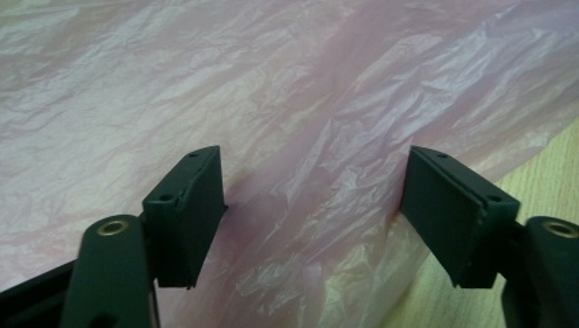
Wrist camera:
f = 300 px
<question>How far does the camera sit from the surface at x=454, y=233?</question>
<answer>Around 7.4 centimetres</answer>
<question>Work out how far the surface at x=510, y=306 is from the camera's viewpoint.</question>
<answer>Around 6.4 centimetres</answer>
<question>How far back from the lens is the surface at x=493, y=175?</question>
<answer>Around 10.4 centimetres</answer>
